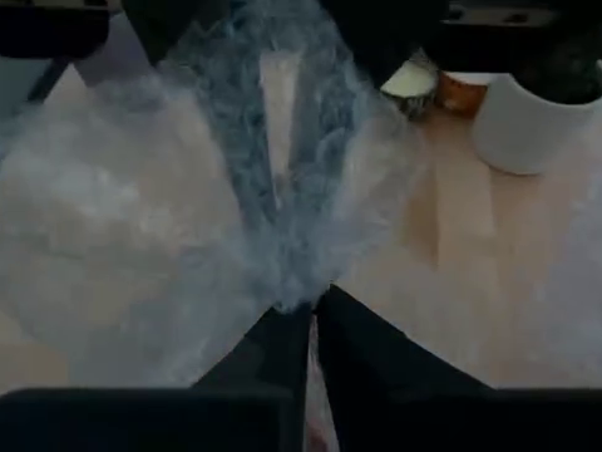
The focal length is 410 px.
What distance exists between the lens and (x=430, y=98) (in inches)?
14.73

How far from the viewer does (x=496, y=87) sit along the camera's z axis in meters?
0.323

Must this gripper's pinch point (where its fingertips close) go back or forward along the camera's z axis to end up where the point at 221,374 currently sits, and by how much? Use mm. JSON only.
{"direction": "back", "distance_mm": 52}

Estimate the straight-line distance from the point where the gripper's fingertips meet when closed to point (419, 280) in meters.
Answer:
0.204

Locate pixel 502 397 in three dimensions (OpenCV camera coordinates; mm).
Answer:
(17, 15, 36)

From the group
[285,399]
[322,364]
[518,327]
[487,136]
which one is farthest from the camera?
[487,136]

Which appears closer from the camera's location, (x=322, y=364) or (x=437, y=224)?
(x=322, y=364)

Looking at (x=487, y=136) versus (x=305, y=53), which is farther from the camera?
(x=487, y=136)

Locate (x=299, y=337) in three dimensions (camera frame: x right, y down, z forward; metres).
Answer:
(0.000, 0.019, 0.071)

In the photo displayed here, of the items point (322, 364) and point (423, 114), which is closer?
point (322, 364)

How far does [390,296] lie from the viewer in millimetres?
289

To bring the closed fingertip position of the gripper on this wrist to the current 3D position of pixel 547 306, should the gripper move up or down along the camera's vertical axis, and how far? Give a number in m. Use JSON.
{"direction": "down", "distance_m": 0.036}

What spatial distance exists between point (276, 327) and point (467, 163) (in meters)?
0.322

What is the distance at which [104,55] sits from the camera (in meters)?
0.331

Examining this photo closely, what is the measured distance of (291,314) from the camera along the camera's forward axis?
0.267 ft

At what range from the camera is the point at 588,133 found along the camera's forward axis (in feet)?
1.225

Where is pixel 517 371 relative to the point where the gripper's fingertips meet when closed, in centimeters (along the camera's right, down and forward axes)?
(13.3, 7.2, 15.5)

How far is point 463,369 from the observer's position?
0.866 feet

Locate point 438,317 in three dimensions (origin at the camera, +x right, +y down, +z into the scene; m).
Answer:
(0.092, 0.062, 0.282)

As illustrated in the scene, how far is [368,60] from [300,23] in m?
0.020

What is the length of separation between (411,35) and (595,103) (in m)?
0.260

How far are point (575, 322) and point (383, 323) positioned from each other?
0.877 feet

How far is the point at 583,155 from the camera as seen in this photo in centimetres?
36.1

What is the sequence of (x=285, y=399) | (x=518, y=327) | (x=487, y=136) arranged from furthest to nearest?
(x=487, y=136) → (x=518, y=327) → (x=285, y=399)

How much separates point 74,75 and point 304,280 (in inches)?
16.87

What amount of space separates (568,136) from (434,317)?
0.173m

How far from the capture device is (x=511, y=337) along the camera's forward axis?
0.906ft
